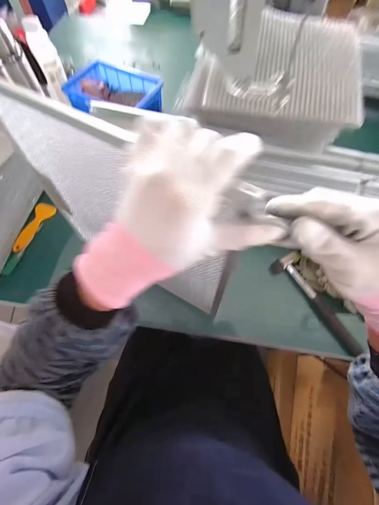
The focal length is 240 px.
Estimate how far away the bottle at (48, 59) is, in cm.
64.5
